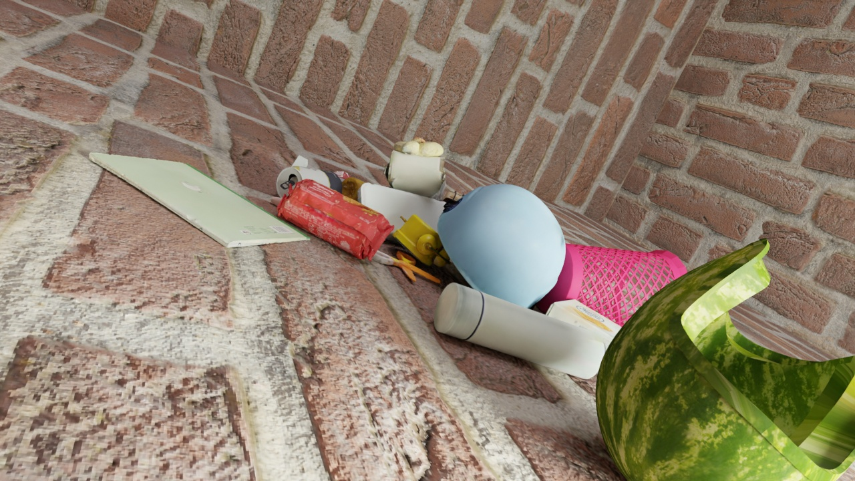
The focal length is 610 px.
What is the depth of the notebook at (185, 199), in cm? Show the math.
Endpoints: (89, 154), (308, 238)
Actual size ≈ 32.2 cm
Apparent size = sqrt((308 - 89)^2 + (238 - 154)^2) = 235 px
Depth = focal length * actual size / apparent size = 610 * 32.2 / 235 = 83.6 cm
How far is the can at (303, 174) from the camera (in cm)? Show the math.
Endpoints: (275, 184), (341, 179)
Actual size ≈ 11.2 cm
Apparent size = sqrt((341 - 275)^2 + (184 - 179)^2) = 66 px
Depth = focal length * actual size / apparent size = 610 * 11.2 / 66 = 103.5 cm
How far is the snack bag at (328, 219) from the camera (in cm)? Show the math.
Endpoints: (287, 193), (382, 243)
Actual size ≈ 16.0 cm
Apparent size = sqrt((382 - 287)^2 + (243 - 193)^2) = 107 px
Depth = focal length * actual size / apparent size = 610 * 16.0 / 107 = 91.2 cm
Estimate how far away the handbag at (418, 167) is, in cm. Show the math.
Endpoints: (419, 137), (419, 195)
Actual size ≈ 11.2 cm
Apparent size = 195 - 137 = 58 px
Depth = focal length * actual size / apparent size = 610 * 11.2 / 58 = 117.8 cm
